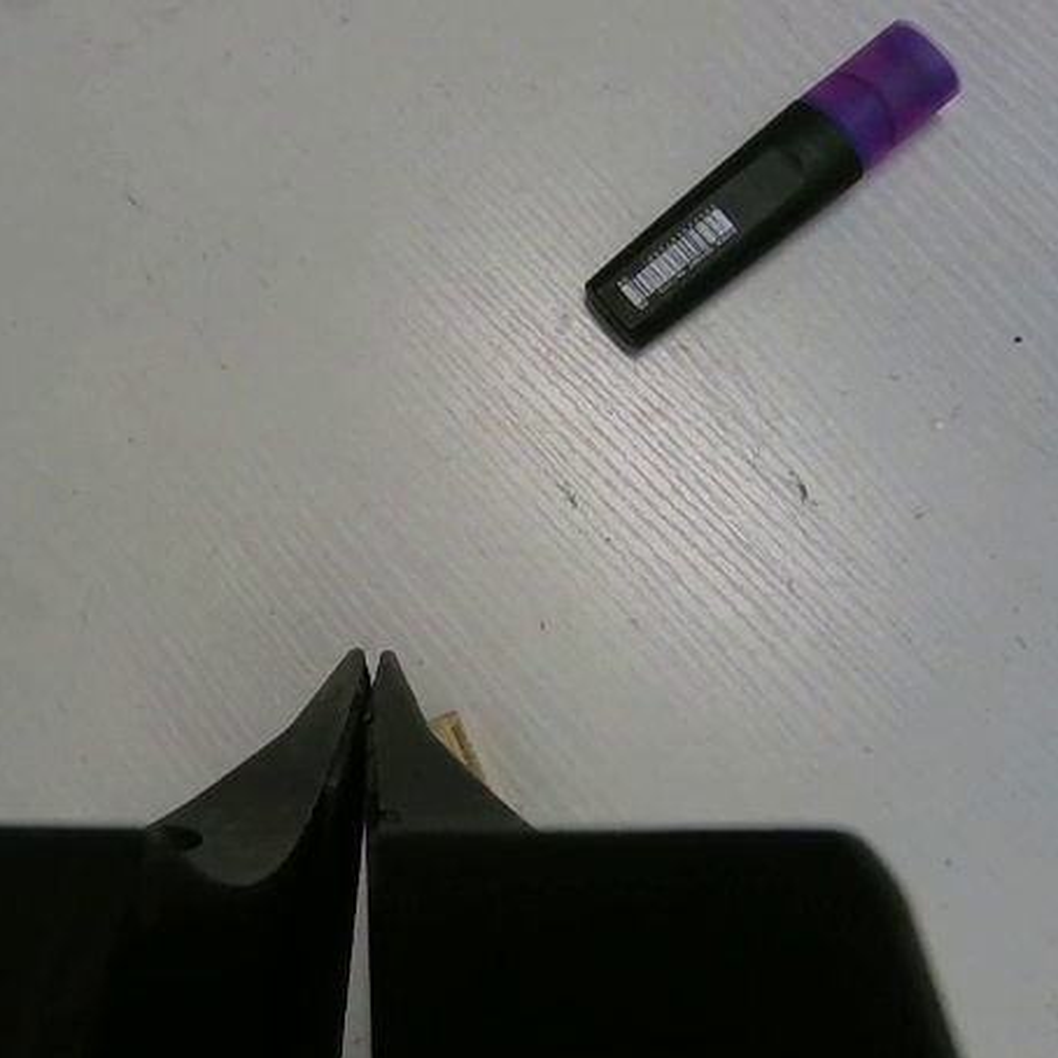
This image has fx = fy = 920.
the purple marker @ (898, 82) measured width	2.5cm.
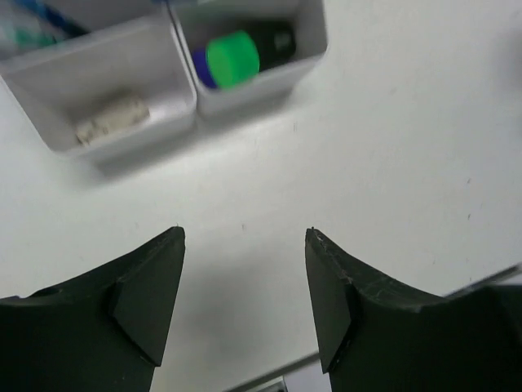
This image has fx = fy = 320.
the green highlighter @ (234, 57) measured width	2.9cm.
